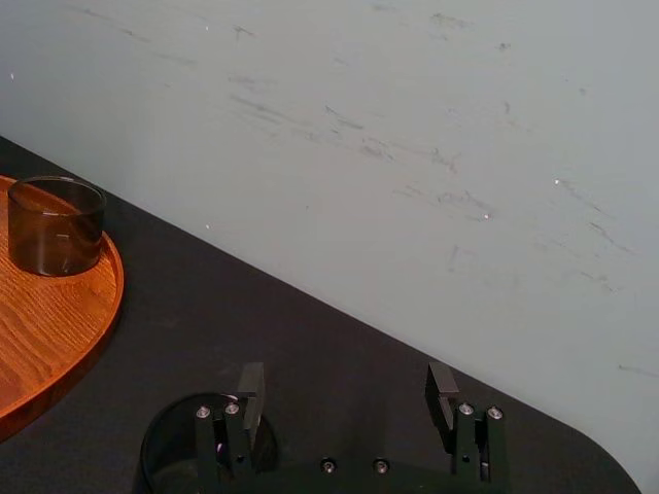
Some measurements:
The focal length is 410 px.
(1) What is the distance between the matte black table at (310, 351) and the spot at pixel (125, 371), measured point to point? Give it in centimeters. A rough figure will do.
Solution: About 15 centimeters
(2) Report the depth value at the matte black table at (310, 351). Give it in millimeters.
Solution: About 367 millimeters
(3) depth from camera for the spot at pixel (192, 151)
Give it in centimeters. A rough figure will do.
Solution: About 44 centimeters
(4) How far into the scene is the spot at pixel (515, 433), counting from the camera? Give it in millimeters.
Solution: About 364 millimeters
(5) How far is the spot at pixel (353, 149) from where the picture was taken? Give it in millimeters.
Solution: About 389 millimeters
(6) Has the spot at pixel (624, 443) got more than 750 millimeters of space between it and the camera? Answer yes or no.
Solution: No
